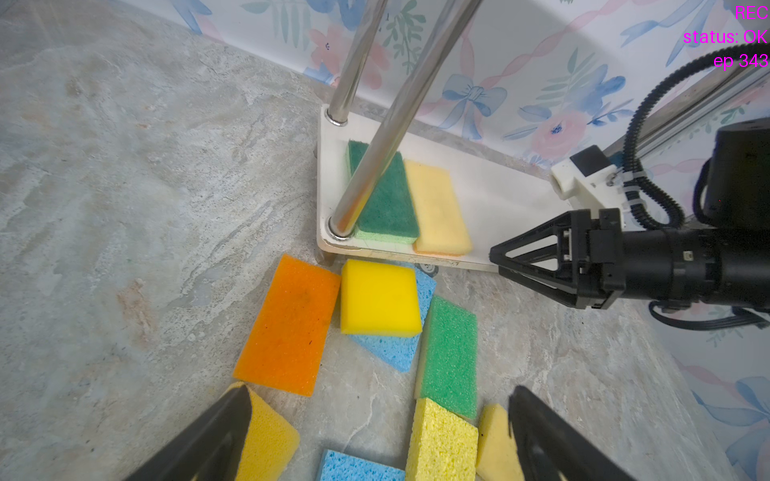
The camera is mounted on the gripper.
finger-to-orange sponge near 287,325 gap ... 0.182 meters
